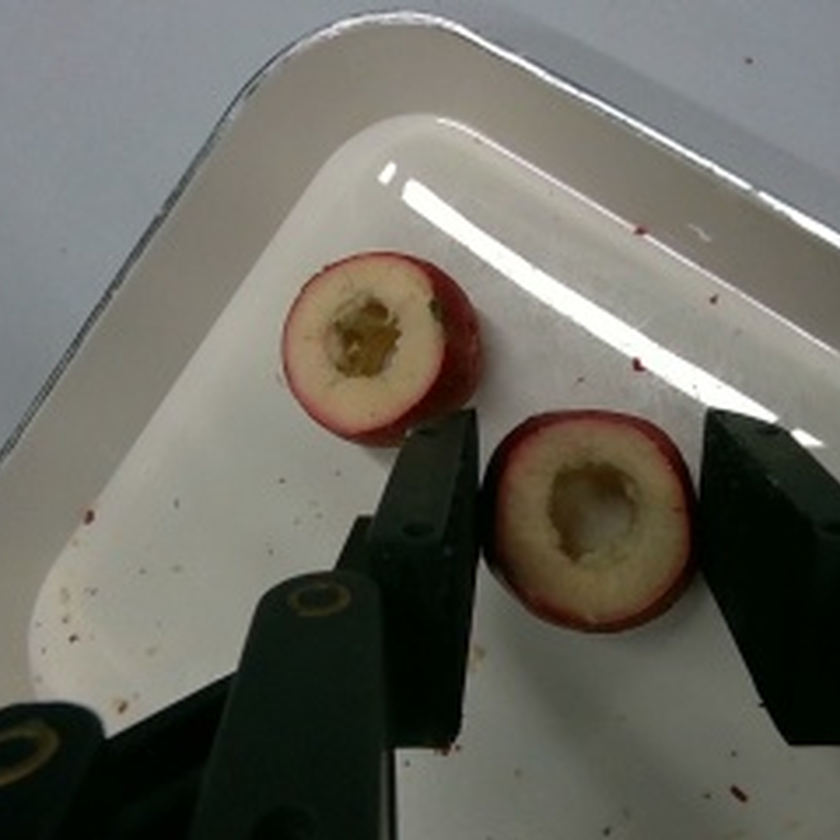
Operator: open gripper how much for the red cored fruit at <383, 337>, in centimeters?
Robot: 2.9 centimeters
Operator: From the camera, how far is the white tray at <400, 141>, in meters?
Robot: 0.135 meters
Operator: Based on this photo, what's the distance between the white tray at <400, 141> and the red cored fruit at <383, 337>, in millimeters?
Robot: 43 millimeters
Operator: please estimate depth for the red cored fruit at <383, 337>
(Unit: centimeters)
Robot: 11.3 centimeters
